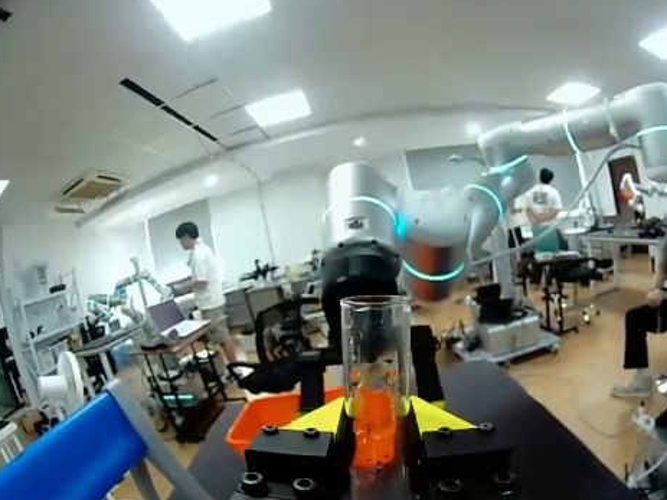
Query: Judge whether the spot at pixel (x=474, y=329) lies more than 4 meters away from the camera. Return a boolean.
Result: false
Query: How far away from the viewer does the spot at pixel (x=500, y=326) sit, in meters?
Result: 1.881 meters
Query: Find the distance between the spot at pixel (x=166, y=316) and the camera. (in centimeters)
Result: 205.4 centimeters
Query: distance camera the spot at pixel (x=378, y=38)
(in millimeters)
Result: 1985 millimeters
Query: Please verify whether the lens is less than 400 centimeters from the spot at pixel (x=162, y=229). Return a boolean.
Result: false
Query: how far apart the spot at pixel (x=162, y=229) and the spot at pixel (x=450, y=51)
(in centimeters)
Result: 572.4 centimeters
